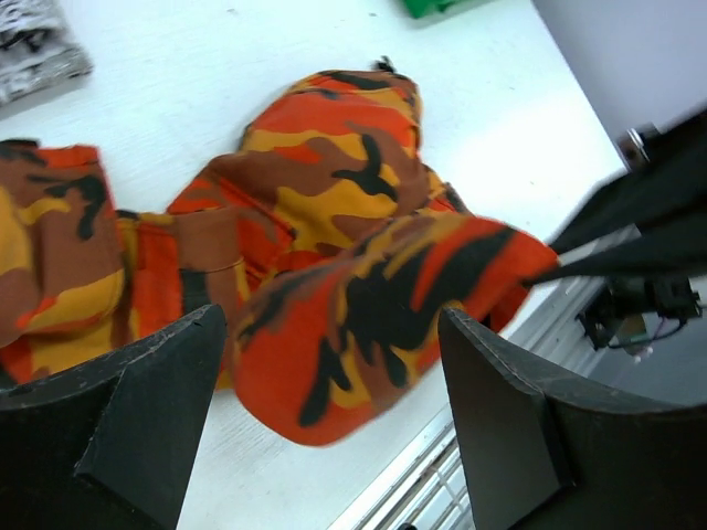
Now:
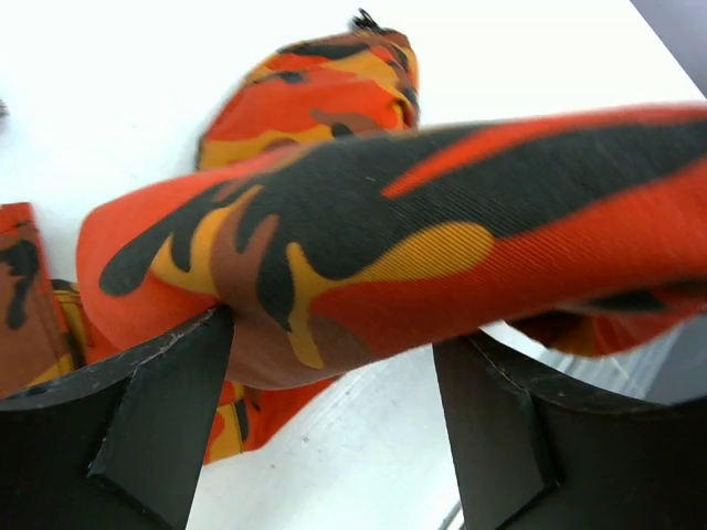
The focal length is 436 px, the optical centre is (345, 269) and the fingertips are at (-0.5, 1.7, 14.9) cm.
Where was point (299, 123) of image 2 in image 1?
[336, 128]
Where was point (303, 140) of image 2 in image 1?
[337, 142]
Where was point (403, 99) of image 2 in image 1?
[416, 127]
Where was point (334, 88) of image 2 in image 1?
[364, 109]
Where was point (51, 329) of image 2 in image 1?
[112, 247]
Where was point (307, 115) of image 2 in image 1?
[342, 124]
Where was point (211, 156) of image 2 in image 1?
[258, 141]
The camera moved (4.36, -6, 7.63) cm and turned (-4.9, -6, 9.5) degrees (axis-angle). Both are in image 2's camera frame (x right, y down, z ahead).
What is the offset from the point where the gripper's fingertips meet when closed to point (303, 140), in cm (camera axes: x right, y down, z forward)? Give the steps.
In image 1: (337, 142)
Lens distortion: small
Corrected for the turn = (337, 142) rotated by (4.9, 6, -9.5) degrees = (358, 100)
Disparity in x = 358 - 303 = 55 px
Pixels from centre = 358 - 345 = 13 px
Depth = (focal length × move right - pixels from centre × move ahead) / disparity = (436 × 4.36 - 13 × 7.63) / 55 = (1900.96 - 99.19) / 55 = 1801.77 / 55 = 32.8 cm
Right of the camera = (x - centre x) × depth / focal length = (303 - 345) × 32.8 / 436 = -3.2 cm
Down from the camera = (y - centre y) × depth / focal length = (140 - 269) × 32.8 / 436 = -9.7 cm
From the fingertips = (right, down, depth) - fingertips = (-3.2, -9.7, 32.8) - (-0.5, 1.7, 14.9) = (-2.7, -11.4, 17.9) cm
Between the fingers? no
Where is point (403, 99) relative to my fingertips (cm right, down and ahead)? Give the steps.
In image 1: (416, 127)
Lens distortion: small
Corrected for the turn = (416, 127) rotated by (4.9, 6, -9.5) degrees = (438, 67)
Disparity in x = 438 - 403 = 35 px
Pixels from centre = 438 - 345 = 93 px
Depth = (focal length × move right - pixels from centre × move ahead) / disparity = (436 × 4.36 - 93 × 7.63) / 35 = (1900.96 - 709.59) / 35 = 1191.37 / 35 = 34.0 cm
Right of the camera = (x - centre x) × depth / focal length = (403 - 345) × 34.0 / 436 = 4.5 cm
Down from the camera = (y - centre y) × depth / focal length = (99 - 269) × 34.0 / 436 = -13.3 cm
From the fingertips = (right, down, depth) - fingertips = (4.5, -13.3, 34.0) - (-0.5, 1.7, 14.9) = (5.0, -15.0, 19.1) cm
Between the fingers? no
